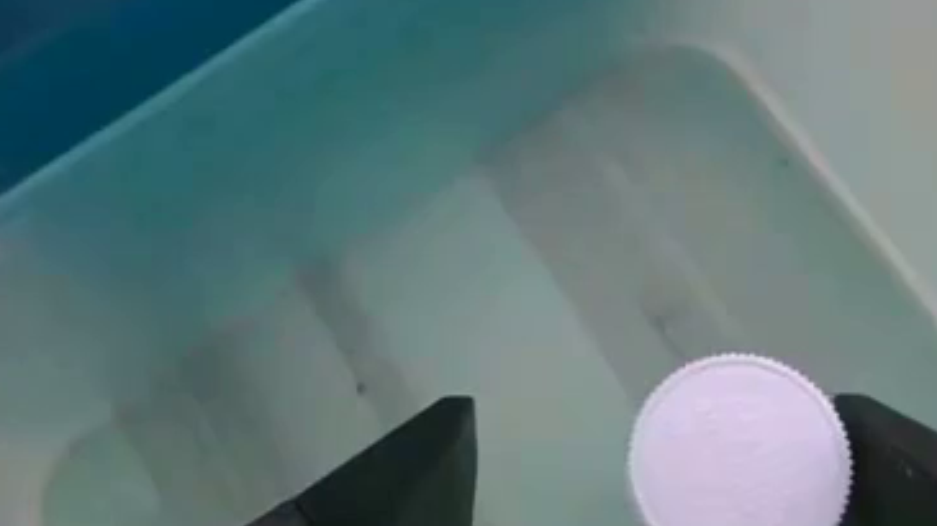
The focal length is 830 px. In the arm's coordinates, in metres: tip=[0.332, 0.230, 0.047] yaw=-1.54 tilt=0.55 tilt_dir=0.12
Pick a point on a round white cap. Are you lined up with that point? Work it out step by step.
Round white cap: at (743, 460)
Where the gripper would land: (647, 428)
Gap right in the picture ≈ 0.010 m
Gap up in the picture ≈ -0.004 m
Picture right, in the arm's axes = (cos(yaw), sin(yaw)) = (cos(-1.54), sin(-1.54)) = (0.031, -1.000)
Picture up, in the arm's axes = (-sin(yaw), cos(yaw)) = (1.000, 0.031)
Move = gap right · picture right + gap up · picture up = 0.010 · (0.031, -1.000) + (-0.004) · (1.000, 0.031) = (-0.004, -0.010) m
Target = tip + move = (0.332, 0.230) + (-0.004, -0.010) = (0.328, 0.220) m
Distance to move = √((-0.004)² + (-0.010)²) = 0.011 m
Lined up (within 0.02 m)? 0.011 < 0.02, so yes
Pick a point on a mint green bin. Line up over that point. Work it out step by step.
Mint green bin: at (679, 116)
Where the gripper would land: (647, 428)
Gap right in the picture ≈ 0.009 m
Gap up in the picture ≈ 0.065 m
Picture right, in the arm's axes = (cos(yaw), sin(yaw)) = (cos(-1.54), sin(-1.54)) = (0.031, -1.000)
Picture up, in the arm's axes = (-sin(yaw), cos(yaw)) = (1.000, 0.031)
Move = gap right · picture right + gap up · picture up = 0.009 · (0.031, -1.000) + 0.065 · (1.000, 0.031) = (0.065, -0.007) m
Target = tip + move = (0.332, 0.230) + (0.065, -0.007) = (0.397, 0.223) m
Distance to move = √(0.065² + (-0.007)²) = 0.065 m
Lined up to begin with (within 0.02 m)? 0.065 ≥ 0.02, so no
